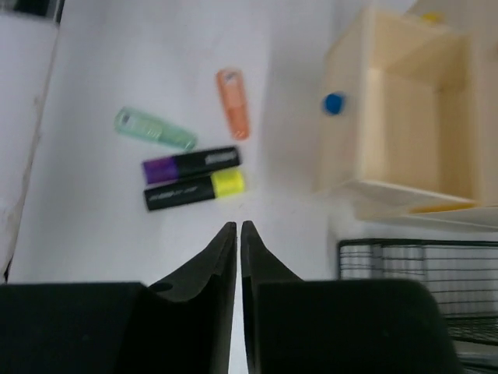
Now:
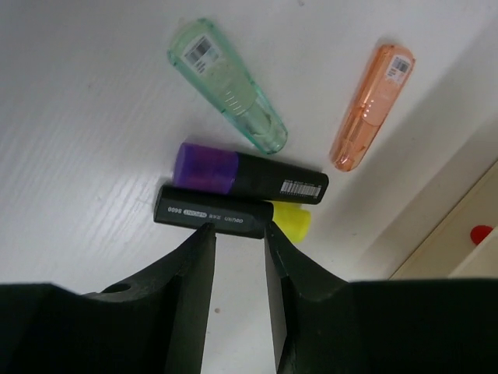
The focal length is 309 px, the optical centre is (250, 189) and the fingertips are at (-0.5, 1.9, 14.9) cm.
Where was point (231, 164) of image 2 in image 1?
[171, 162]
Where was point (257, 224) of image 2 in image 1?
[205, 188]
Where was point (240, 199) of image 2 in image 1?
[188, 180]
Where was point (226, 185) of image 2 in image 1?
[173, 173]
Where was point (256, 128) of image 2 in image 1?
[175, 140]
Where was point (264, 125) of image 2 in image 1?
[179, 137]
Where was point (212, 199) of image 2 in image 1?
[172, 186]
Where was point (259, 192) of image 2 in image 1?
[196, 170]
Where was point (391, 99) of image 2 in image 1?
[238, 90]
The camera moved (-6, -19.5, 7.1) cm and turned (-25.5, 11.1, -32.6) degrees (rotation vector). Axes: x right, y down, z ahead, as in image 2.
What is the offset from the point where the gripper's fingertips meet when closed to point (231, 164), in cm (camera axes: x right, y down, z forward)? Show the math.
In image 1: (171, 162)
Lens distortion: small
Corrected for the turn = (171, 162) rotated by (25.5, -11.1, 32.6) degrees = (164, -66)
Disparity in y = -66 - 164 = -230 px
Pixels from centre = -66 - 189 = -255 px
Depth = (focal length * move down - pixels from centre * move ahead) / disparity = (309 * (-19.5) - (-255) * 7.1) / (-230) = (-6025.5 - (-1810.5)) / (-230) = -4215 / (-230) = 18.3 cm
Right of the camera = (x - centre x) * depth / focal length = (231 - 250) * 18.3 / 309 = -1.1 cm
Down from the camera = (y - centre y) * depth / focal length = (164 - 189) * 18.3 / 309 = -1.5 cm
Offset = (right, down, depth) - fingertips = (-1.1, -1.5, 18.3) - (-0.5, 1.9, 14.9) = (-0.6, -3.4, 3.4) cm
Between the fingers? no
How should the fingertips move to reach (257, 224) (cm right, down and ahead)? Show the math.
In image 1: (205, 188)
Lens distortion: small
Corrected for the turn = (205, 188) rotated by (25.5, -11.1, 32.6) degrees = (186, -5)
Disparity in y = -5 - 224 = -229 px
Pixels from centre = -5 - 189 = -194 px
Depth = (focal length * move down - pixels from centre * move ahead) / disparity = (309 * (-19.5) - (-194) * 7.1) / (-229) = (-6025.5 - (-1377.4)) / (-229) = -4648.1 / (-229) = 20.3 cm
Right of the camera = (x - centre x) * depth / focal length = (257 - 250) * 20.3 / 309 = 0.5 cm
Down from the camera = (y - centre y) * depth / focal length = (224 - 189) * 20.3 / 309 = 2.3 cm
Offset = (right, down, depth) - fingertips = (0.5, 2.3, 20.3) - (-0.5, 1.9, 14.9) = (1.0, 0.4, 5.4) cm
Between the fingers? no
